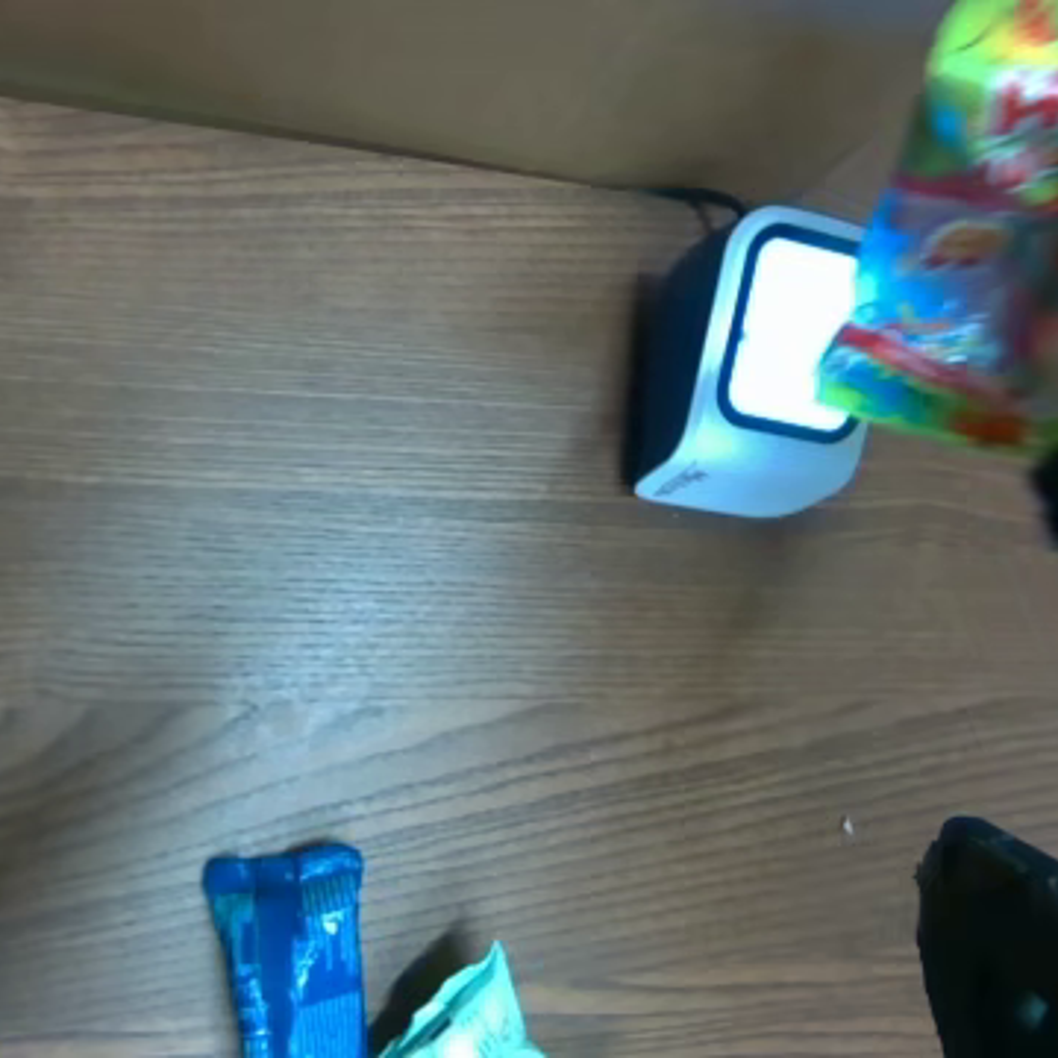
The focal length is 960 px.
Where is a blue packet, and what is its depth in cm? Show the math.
Location: (280, 897)
Endpoints: (226, 954), (356, 950)
Apparent size = √((356 - 226)² + (954 - 950)²) = 130 px
Real size ≈ 4.9 cm
Distance from the camera = focal length · real size / apparent size = 960 · 4.9 / 130 = 36.2 cm
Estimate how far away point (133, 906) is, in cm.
37.1
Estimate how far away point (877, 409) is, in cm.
33.4
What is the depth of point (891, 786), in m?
0.48
